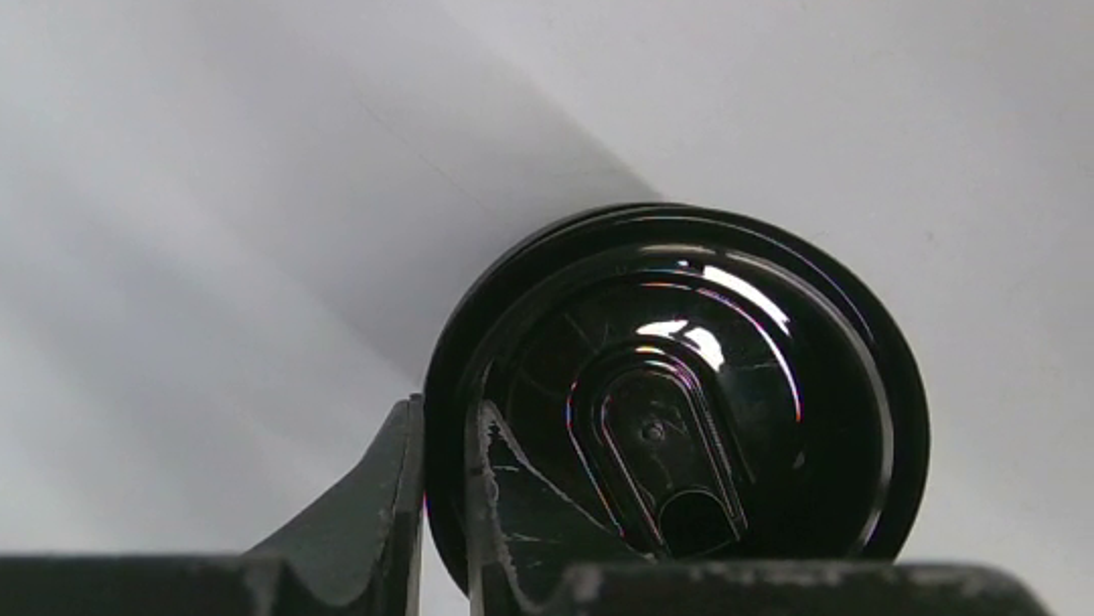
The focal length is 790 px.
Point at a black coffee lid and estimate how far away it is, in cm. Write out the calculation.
Pixel: (683, 367)
Endpoints: (426, 404), (916, 370)
Apparent size = √((916 - 426)² + (404 - 370)²) = 491 px
Physical size ≈ 8.6 cm
Distance = focal length × physical size / apparent size = 790 × 8.6 / 491 = 13.8 cm
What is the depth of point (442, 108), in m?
0.234
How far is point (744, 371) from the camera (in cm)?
14.6
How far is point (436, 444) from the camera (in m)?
0.144
